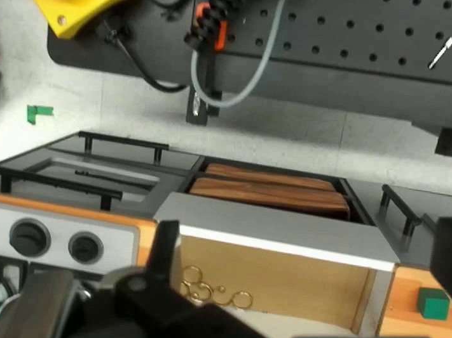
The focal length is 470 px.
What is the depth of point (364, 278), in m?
0.714
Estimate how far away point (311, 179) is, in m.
1.151
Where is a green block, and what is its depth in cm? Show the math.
Position in the image: (433, 300)
Endpoints: (418, 302), (449, 305)
Size in pixels = √((449 - 418)² + (305 - 302)²) = 31 px
Real size ≈ 4.0 cm
Distance from the camera = focal length · real size / size in pixels = 470 · 4.0 / 31 = 60.6 cm
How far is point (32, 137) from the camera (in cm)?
124.9
